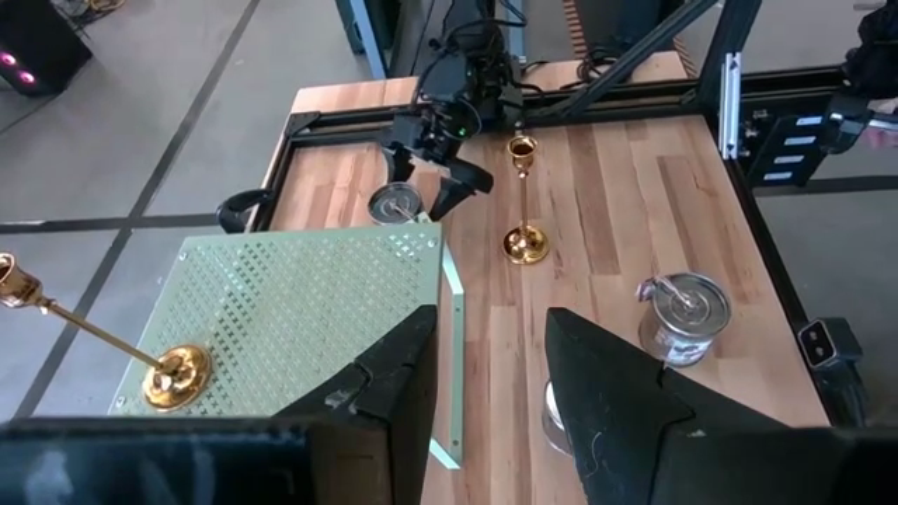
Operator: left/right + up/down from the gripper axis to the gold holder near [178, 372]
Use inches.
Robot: left 10.7 in and down 7.7 in
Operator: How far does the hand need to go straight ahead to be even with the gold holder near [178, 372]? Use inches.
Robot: ~10.6 in
